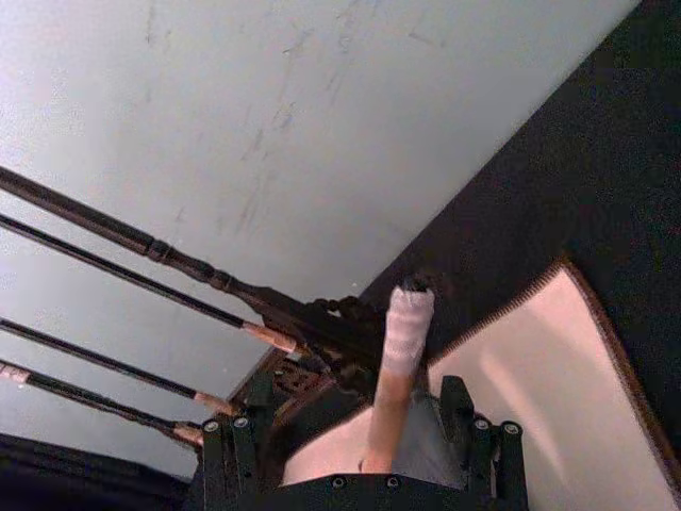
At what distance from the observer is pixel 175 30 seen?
1.044 ft

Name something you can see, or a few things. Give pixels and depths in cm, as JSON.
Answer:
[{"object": "handle", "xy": [392, 395], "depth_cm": 16.3}]

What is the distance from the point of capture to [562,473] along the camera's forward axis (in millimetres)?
184

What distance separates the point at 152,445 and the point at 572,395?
945 millimetres

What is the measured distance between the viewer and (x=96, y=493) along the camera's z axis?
3.057 feet

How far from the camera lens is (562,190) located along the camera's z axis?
265 mm

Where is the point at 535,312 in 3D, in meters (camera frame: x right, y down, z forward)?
(0.112, 0.032, 0.236)

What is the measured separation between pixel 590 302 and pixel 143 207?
414 mm

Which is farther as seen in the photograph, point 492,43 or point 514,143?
point 514,143

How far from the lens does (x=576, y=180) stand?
0.845ft

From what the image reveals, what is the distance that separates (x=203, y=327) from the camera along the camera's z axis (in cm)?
58.4

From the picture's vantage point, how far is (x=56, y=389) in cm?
37.8

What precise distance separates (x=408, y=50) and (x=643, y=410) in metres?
0.271

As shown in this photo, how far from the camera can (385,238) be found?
44.3 centimetres

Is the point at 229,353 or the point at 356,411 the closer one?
the point at 356,411

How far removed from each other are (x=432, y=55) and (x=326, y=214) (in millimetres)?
178

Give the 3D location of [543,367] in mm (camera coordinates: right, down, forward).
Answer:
(106, 58, 216)

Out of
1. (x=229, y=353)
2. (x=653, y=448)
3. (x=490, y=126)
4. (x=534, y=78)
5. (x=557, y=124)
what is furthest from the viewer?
(x=229, y=353)
